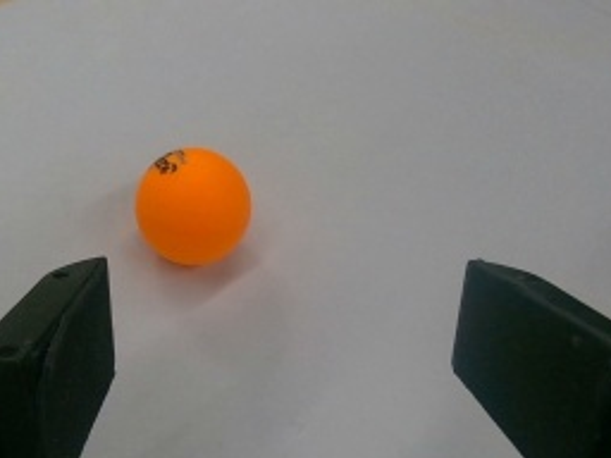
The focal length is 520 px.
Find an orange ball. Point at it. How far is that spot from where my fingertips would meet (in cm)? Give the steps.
Where the fingertips would meet: at (277, 295), depth ≈ 11.2 cm
Orange ball: at (192, 206), depth ≈ 16.6 cm
Forward = object depth - fingertip depth = 16.6 - 11.2 = 5.4 cm
Right of the fingertips ≈ -2.3 cm
Down from the fingertips ≈ -2.8 cm
Distance = √(forward² + right² + down²) = √(5.4² + (-2.3)² + (-2.8)²) = 6.5 cm
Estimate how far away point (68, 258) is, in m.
0.188
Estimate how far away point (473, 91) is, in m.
0.269
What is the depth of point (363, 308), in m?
0.191
